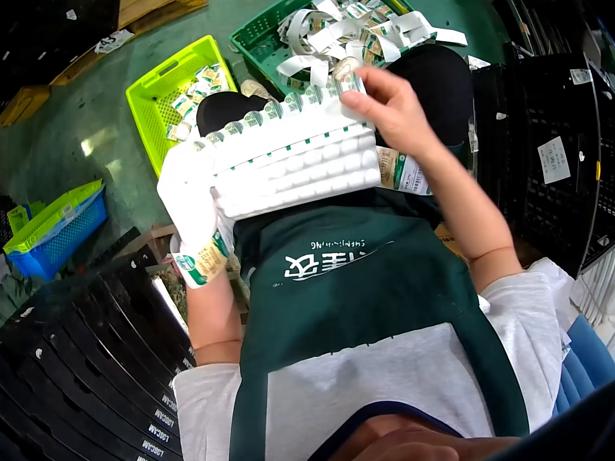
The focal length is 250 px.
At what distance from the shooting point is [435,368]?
0.531 feet

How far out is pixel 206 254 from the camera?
266mm

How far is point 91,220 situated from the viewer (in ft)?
2.733

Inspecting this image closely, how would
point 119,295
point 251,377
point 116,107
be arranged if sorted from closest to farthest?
point 251,377 < point 119,295 < point 116,107

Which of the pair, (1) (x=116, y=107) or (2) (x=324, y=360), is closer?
(2) (x=324, y=360)

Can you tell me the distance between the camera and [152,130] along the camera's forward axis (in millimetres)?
770

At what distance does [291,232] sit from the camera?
15.00 inches

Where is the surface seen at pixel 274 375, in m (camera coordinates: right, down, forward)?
(-0.028, 0.135, 0.198)

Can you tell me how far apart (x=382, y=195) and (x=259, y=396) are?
1.071ft

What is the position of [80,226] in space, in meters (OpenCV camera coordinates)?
(-1.022, -0.019, 0.759)

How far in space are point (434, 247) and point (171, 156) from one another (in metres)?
0.298

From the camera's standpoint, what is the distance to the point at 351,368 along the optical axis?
19.1 cm

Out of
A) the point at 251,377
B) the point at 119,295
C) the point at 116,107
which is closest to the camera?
the point at 251,377

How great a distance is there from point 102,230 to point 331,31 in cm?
150.6

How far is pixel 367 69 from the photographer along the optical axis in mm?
207

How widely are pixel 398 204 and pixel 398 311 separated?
0.747ft

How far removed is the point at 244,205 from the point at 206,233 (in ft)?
0.238

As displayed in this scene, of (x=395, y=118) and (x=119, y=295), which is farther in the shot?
(x=119, y=295)

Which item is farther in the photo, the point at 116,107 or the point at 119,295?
the point at 116,107

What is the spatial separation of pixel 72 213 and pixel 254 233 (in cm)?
95.6

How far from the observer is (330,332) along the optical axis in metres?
0.205

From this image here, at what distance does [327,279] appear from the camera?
25.8 cm

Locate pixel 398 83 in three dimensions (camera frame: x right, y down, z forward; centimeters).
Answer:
(9.6, -14.9, 20.6)
